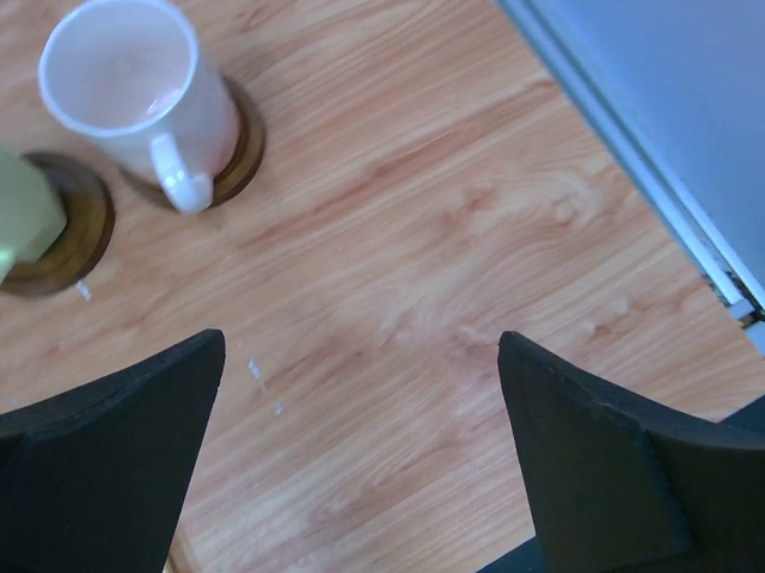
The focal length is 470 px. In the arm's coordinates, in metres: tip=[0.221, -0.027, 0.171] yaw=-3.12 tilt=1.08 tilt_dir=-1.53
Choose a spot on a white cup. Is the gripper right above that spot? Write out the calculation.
White cup: pixel (126, 78)
Going straight down, the gripper lands at: (379, 365)
Error right in the image ≈ -0.159 m
Error up in the image ≈ 0.179 m
Image right, in the arm's axes = (cos(yaw), sin(yaw)) = (cos(-3.12), sin(-3.12)) = (-1.000, -0.022)
Image up, in the arm's axes = (-sin(yaw), cos(yaw)) = (0.022, -1.000)
Move = error right * image right + error up * image up = -0.159 * (-1.000, -0.022) + 0.179 * (0.022, -1.000) = (0.163, -0.176) m
New position = tip + move = (0.221, -0.027) + (0.163, -0.176) = (0.384, -0.203) m
Length of the move = sqrt(0.163^2 + (-0.176)^2) = 0.240 m
Lined up (within 0.02 m)? 0.240 >= 0.02, so no
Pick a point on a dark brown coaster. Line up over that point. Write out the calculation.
Dark brown coaster: pixel (78, 247)
Going straight down, the gripper lands at: (379, 365)
Error right in the image ≈ -0.211 m
Error up in the image ≈ 0.082 m
Image right, in the arm's axes = (cos(yaw), sin(yaw)) = (cos(-3.12), sin(-3.12)) = (-1.000, -0.022)
Image up, in the arm's axes = (-sin(yaw), cos(yaw)) = (0.022, -1.000)
Move = error right * image right + error up * image up = -0.211 * (-1.000, -0.022) + 0.082 * (0.022, -1.000) = (0.213, -0.077) m
New position = tip + move = (0.221, -0.027) + (0.213, -0.077) = (0.434, -0.104) m
Length of the move = sqrt(0.213^2 + (-0.077)^2) = 0.226 m
Lined up before the move (within 0.02 m)? 0.226 >= 0.02, so no
